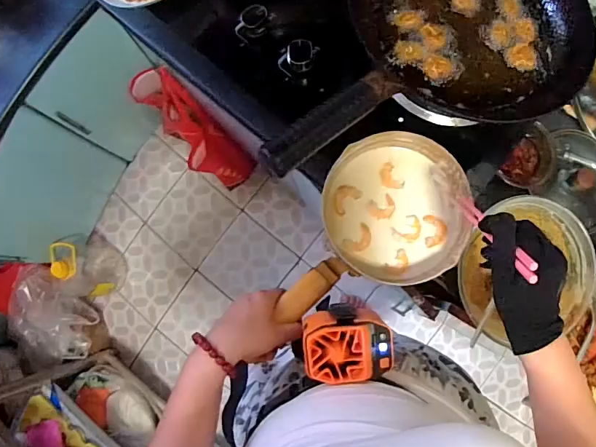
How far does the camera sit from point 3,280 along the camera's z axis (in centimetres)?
102.6

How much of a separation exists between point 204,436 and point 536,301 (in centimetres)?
34.1

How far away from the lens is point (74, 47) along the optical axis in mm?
860

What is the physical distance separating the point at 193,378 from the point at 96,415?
92.2cm

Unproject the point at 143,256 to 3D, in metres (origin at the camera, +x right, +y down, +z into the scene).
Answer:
(-0.527, 0.108, 1.453)

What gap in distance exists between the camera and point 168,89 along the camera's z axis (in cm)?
103.4

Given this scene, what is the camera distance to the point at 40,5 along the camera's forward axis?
86.6cm

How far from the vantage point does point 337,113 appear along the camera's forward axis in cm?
40.6

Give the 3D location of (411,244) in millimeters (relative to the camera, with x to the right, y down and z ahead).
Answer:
(143, 27, 556)

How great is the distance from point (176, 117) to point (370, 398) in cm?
88.7

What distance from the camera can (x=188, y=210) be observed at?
4.806ft

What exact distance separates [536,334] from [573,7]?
42.3cm

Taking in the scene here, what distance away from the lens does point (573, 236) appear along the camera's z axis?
1.880 ft

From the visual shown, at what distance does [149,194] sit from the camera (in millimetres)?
1489

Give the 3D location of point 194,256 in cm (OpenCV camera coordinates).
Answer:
(-34.2, 10.3, 144.0)

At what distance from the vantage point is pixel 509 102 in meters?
0.496
